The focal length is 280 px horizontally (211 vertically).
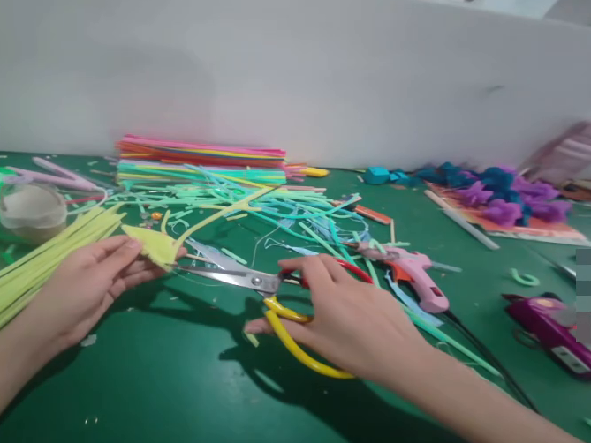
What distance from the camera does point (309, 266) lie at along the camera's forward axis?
0.267 m

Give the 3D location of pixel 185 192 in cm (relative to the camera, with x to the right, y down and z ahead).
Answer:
(-18.9, -6.5, 45.7)

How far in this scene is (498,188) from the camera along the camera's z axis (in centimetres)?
73.0

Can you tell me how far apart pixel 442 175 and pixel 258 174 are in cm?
46.6

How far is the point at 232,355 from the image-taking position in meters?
0.291

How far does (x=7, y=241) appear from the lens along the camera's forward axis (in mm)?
284

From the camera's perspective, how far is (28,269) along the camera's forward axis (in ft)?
0.846

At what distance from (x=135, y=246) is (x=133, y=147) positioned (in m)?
0.290

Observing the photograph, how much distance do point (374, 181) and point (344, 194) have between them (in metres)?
0.125

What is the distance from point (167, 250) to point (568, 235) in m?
0.766

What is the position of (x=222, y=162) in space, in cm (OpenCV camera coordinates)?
(-13.0, -14.3, 48.8)

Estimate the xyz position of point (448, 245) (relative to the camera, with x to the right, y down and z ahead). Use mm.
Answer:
(241, 46, 568)

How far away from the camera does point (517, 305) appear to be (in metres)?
0.463

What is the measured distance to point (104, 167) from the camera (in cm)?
45.7

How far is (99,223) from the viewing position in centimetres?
34.1

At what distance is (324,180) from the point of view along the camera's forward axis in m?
0.654

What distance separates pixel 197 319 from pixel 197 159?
1.093 ft
